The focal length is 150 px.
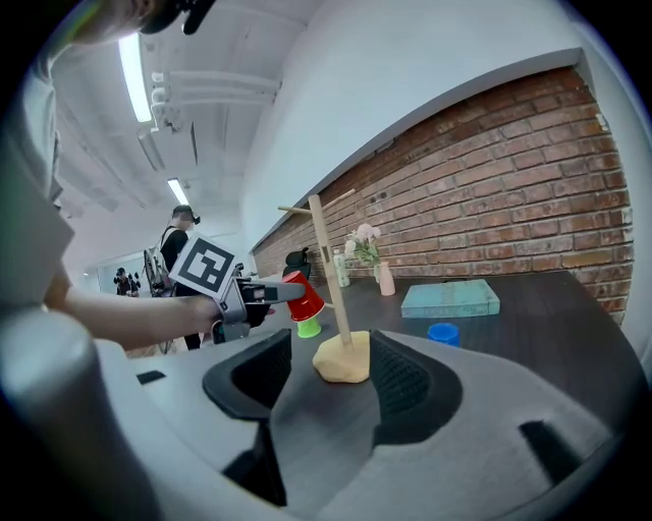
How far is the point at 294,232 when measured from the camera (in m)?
1.708

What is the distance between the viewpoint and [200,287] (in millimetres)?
140

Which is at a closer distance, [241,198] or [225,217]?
[241,198]

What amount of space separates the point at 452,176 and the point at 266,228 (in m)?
2.177

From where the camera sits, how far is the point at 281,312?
668 millimetres

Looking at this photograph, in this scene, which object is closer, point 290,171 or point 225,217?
point 290,171

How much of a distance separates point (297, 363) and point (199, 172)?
3873 mm

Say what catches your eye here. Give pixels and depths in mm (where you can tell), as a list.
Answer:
- person (179, 250)
- red cup (306, 299): 259 mm

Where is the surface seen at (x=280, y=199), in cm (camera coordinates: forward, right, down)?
(151.8, -49.3, -58.0)

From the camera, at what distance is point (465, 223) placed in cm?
47.4

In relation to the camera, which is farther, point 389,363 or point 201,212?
point 201,212

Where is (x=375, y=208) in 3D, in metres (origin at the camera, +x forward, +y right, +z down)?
(0.810, 0.265, -0.261)

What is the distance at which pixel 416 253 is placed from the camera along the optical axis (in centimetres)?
67.6

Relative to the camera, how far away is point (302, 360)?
0.312 metres

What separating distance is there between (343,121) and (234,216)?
4489 millimetres

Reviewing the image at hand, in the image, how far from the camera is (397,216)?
28.13 inches

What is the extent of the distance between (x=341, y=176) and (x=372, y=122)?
43.0 centimetres

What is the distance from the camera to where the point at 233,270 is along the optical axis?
0.177m
